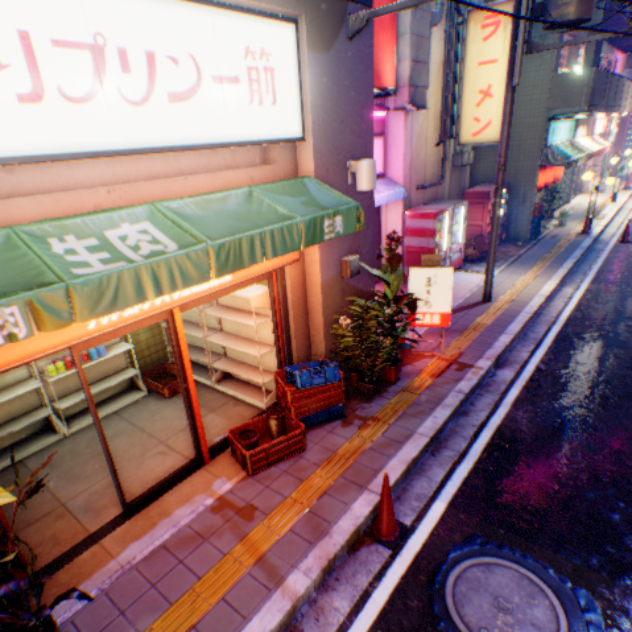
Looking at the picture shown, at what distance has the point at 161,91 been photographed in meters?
4.12

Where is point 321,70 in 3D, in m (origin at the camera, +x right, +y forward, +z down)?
(0.05, 5.73, -3.18)

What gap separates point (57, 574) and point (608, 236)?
20.0 meters

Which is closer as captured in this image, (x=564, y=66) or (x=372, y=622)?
(x=372, y=622)

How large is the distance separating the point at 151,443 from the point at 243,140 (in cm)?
452

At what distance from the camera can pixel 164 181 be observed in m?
4.47

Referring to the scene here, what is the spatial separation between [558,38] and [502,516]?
54.6 ft

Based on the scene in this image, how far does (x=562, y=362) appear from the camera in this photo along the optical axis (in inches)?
329

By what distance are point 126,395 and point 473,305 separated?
8.29 metres

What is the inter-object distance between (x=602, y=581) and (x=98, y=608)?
4.99 meters

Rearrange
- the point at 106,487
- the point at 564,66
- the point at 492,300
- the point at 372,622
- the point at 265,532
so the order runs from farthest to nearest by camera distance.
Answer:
the point at 564,66 → the point at 492,300 → the point at 106,487 → the point at 265,532 → the point at 372,622

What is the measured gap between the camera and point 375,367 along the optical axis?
751 centimetres

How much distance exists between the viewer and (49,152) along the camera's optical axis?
3.42m

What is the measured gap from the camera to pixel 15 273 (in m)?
2.96

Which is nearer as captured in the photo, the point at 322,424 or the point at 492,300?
the point at 322,424

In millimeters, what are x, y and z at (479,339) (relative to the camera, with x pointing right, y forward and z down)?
(3376, 8994, 526)

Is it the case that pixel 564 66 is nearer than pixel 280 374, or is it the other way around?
pixel 280 374

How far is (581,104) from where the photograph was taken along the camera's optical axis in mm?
14617

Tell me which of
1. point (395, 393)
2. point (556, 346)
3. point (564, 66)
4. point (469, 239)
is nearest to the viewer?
point (395, 393)

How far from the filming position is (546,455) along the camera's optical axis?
234 inches

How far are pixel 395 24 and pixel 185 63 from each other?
735 centimetres

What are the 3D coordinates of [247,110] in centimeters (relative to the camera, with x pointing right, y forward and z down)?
(-81, 500, -236)

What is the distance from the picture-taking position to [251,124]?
508 centimetres
